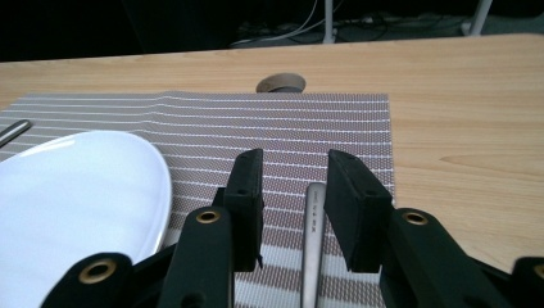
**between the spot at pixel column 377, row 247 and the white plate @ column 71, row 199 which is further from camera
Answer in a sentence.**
Depth comparison of the spot at pixel column 377, row 247 and the white plate @ column 71, row 199: the farther is the white plate @ column 71, row 199.

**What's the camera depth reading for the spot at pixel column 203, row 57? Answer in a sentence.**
Relative to the camera, the spot at pixel column 203, row 57 sits at a depth of 35.2 centimeters.

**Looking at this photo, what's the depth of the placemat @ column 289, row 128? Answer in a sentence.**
The estimated depth of the placemat @ column 289, row 128 from the camera is 23.1 centimeters.

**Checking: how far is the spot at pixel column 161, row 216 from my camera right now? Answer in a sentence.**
Along the camera's viewing axis, the spot at pixel column 161, row 216 is 16.8 centimeters out.

